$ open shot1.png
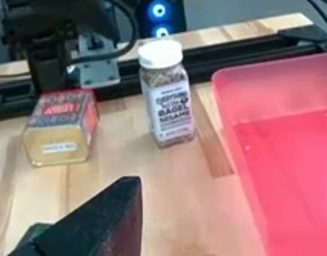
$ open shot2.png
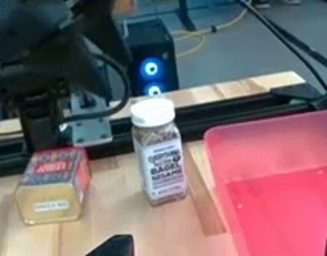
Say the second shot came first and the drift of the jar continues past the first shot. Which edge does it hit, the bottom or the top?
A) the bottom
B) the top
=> B
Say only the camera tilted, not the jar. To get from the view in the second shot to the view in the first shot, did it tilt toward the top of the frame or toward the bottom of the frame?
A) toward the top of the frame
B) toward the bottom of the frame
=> B
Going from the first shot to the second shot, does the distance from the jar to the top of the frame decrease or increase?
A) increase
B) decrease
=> A
